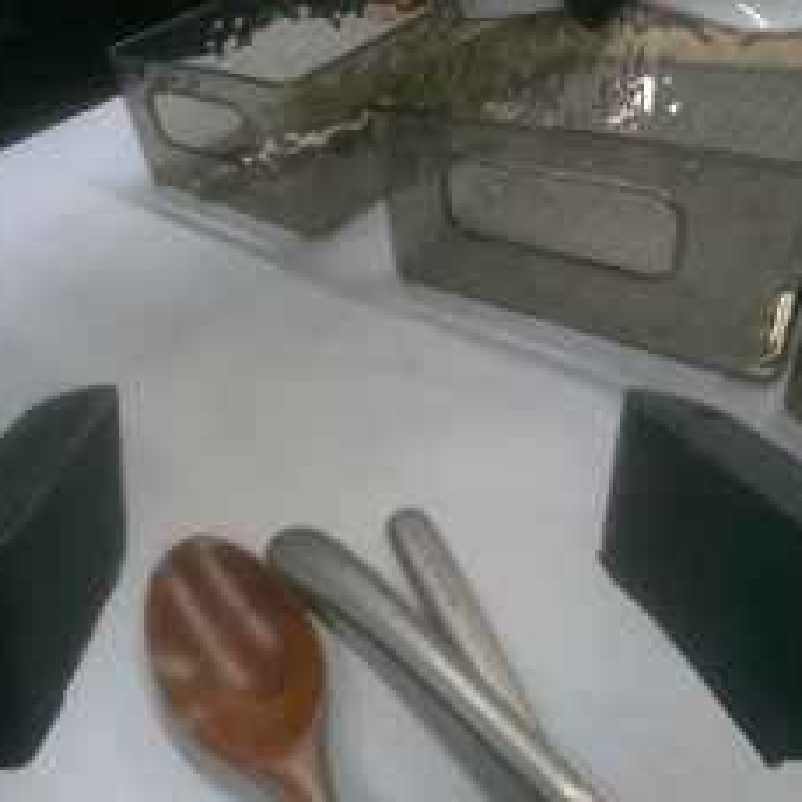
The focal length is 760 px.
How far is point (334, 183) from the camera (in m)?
0.352
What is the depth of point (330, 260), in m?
0.348
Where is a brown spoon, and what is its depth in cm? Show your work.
Pixel: (229, 628)
Edge pixels: (155, 677), (322, 664)
Size in the image = sqrt((322 - 155)**2 + (677 - 664)**2) = 168 px
Physical size ~ 4.1 cm
Depth = focal length * physical size / size in the image = 760 * 4.1 / 168 = 18.5 cm
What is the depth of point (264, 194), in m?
0.372
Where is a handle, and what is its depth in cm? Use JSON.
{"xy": [341, 590], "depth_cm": 20.6}
